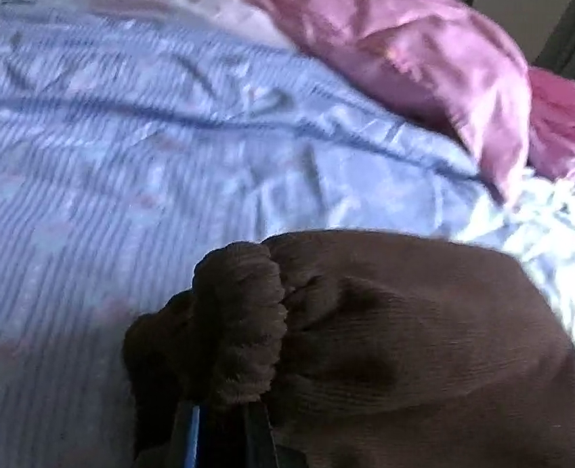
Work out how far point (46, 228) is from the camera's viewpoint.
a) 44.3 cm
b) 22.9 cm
b) 22.9 cm

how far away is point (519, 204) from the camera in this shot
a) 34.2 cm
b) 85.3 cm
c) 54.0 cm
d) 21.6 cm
c) 54.0 cm

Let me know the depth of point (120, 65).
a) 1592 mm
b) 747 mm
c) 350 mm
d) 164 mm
c) 350 mm

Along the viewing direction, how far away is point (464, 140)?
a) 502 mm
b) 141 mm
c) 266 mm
a) 502 mm

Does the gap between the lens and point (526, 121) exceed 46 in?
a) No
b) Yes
a) No

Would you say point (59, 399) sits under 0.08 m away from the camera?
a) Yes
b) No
b) No

